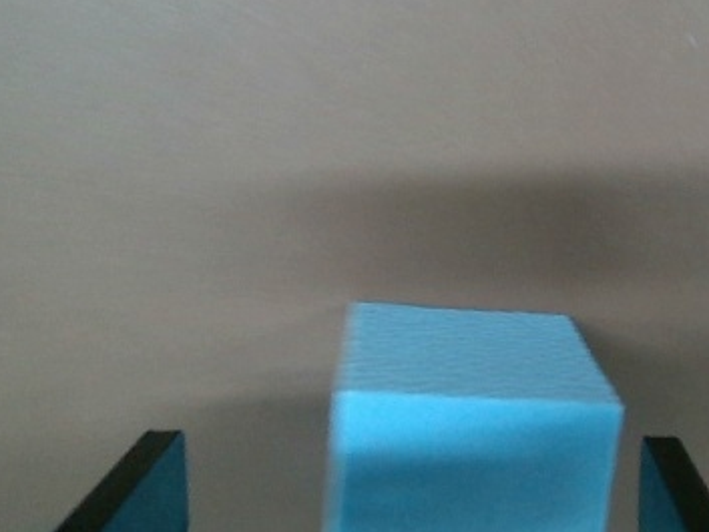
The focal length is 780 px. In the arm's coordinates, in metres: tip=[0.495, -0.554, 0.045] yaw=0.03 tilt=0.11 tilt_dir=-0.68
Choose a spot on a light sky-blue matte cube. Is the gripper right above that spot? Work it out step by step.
Light sky-blue matte cube: at (462, 472)
Spot straight below the gripper: (415, 451)
Error right in the image: about 0.009 m
Error up in the image: about 0.003 m
Image right, in the arm's axes = (cos(yaw), sin(yaw)) = (cos(0.03), sin(0.03)) = (1.000, 0.030)
Image up, in the arm's axes = (-sin(yaw), cos(yaw)) = (-0.030, 1.000)
Move = error right * image right + error up * image up = 0.009 * (1.000, 0.030) + 0.003 * (-0.030, 1.000) = (0.009, 0.003) m
New position = tip + move = (0.495, -0.554) + (0.009, 0.003) = (0.504, -0.551) m
Distance to move = sqrt(0.009^2 + 0.003^2) = 0.009 m
Lined up (within 0.02 m)? 0.009 < 0.02, so yes
